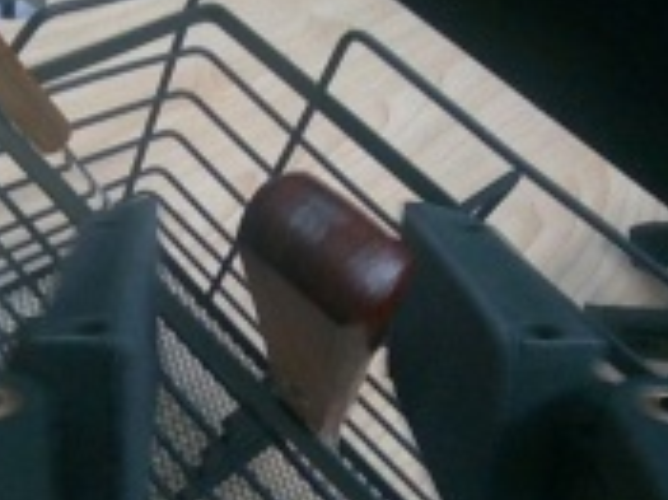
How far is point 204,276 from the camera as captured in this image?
0.334 m

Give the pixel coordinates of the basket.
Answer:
(196,169)

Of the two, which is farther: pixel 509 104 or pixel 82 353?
pixel 509 104

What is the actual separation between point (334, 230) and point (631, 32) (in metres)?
1.271

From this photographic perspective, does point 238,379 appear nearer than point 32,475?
No

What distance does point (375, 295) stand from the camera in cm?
7.7

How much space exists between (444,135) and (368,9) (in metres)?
0.118

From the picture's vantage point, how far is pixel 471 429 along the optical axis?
85 millimetres

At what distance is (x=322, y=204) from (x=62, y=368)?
29 mm

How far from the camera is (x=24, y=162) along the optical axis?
0.179 m

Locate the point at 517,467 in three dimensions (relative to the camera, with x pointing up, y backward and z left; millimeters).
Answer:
(-20, -81, -17)

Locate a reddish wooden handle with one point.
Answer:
(322, 288)

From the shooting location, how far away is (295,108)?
440 millimetres

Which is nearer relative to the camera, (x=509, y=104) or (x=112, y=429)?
(x=112, y=429)

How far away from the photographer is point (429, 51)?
0.535m

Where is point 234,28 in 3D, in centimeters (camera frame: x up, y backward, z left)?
(6.3, -23.4, 2.9)

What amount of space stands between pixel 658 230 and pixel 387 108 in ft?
0.503

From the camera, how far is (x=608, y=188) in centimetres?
51.3

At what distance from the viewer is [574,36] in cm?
129.1
